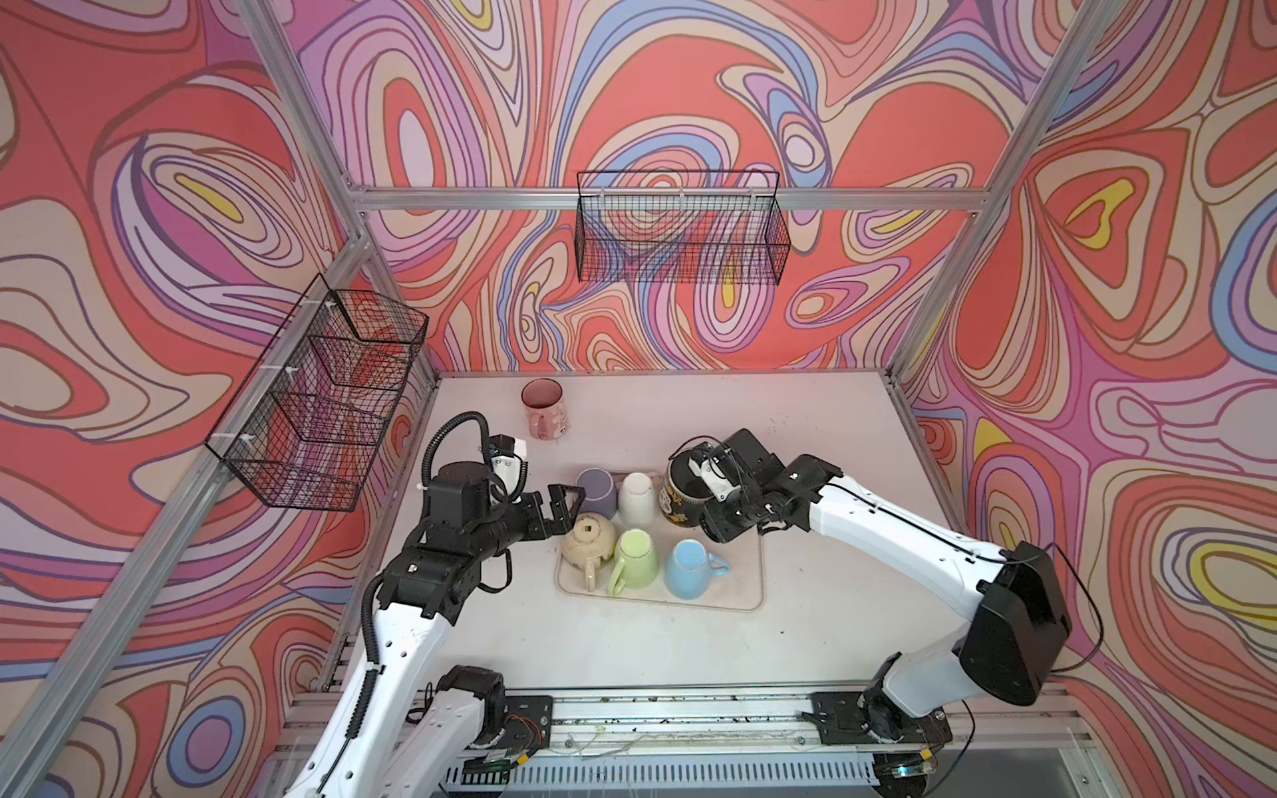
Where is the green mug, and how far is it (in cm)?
(636, 564), 82.5 cm
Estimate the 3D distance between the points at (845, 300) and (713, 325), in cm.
30.5
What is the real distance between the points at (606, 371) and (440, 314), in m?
0.42
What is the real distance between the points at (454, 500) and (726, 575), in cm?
54.3
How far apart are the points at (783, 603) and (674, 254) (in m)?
0.72
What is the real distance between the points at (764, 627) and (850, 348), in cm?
73.1
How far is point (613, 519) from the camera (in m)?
0.97
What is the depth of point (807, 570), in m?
0.91
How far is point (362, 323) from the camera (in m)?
0.99
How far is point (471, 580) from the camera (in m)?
0.53
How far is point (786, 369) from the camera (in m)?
1.27
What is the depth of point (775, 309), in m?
1.14
